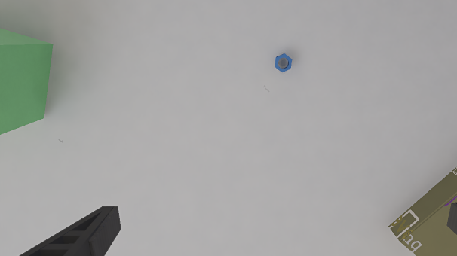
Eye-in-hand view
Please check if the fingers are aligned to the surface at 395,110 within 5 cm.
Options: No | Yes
No
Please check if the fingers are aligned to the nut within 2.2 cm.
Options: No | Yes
No
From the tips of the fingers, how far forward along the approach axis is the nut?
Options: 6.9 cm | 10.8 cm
10.8 cm
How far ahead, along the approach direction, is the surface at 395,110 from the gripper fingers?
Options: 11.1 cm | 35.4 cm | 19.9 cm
11.1 cm
